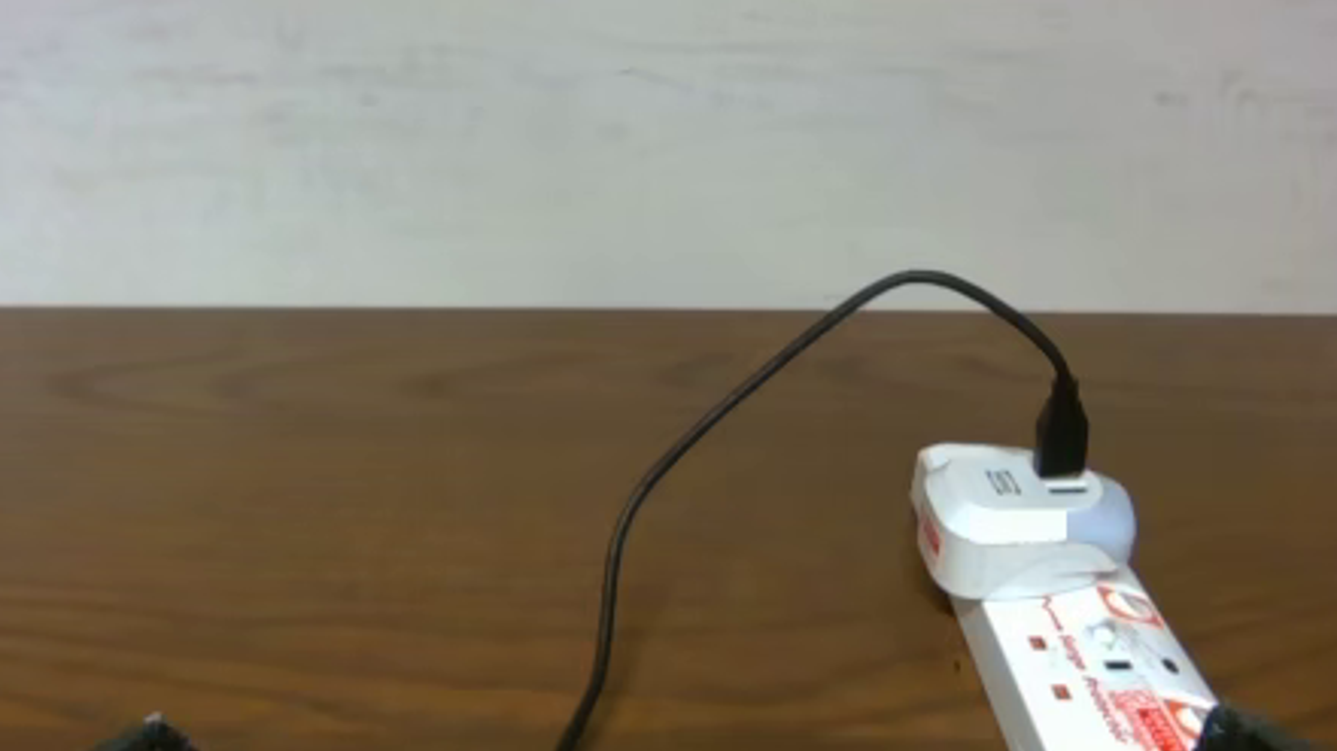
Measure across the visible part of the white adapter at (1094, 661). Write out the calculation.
True span ≈ 6.2 cm
Edge pixels: (993, 705), (1169, 630)
Span in pixels = √((1169 - 993)² + (705 - 630)²) = 191 px
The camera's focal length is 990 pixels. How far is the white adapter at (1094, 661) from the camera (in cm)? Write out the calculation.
Distance = focal length · true span / span in pixels = 990 · 6.2 / 191 = 32.1 cm
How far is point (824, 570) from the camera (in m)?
0.396
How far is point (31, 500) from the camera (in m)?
0.447
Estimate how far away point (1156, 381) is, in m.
0.544
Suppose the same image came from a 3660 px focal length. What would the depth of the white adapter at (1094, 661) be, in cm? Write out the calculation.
Distance = focal length · true span / span in pixels = 3660 · 6.2 / 191 = 118.8 cm
